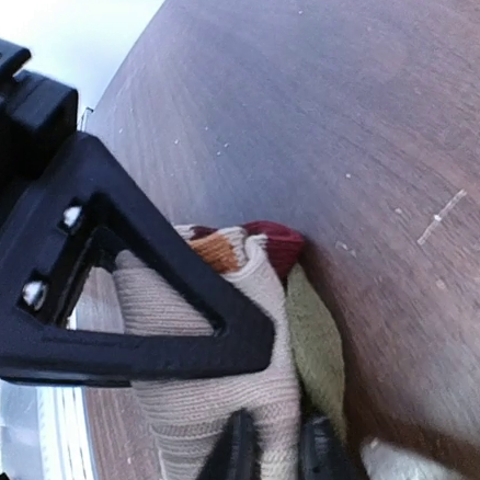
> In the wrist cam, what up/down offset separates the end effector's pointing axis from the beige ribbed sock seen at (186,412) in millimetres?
12 millimeters up
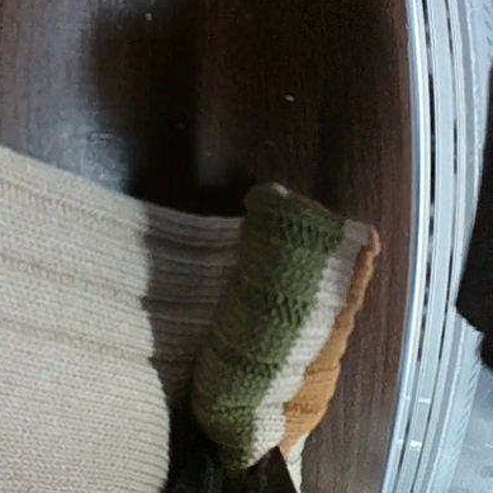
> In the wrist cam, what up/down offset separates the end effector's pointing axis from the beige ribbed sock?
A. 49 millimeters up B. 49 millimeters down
A
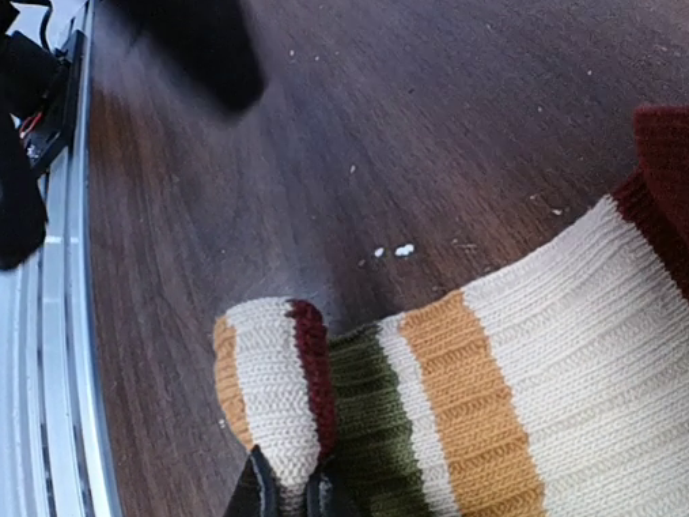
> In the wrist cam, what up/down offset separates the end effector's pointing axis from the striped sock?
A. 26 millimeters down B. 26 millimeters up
B
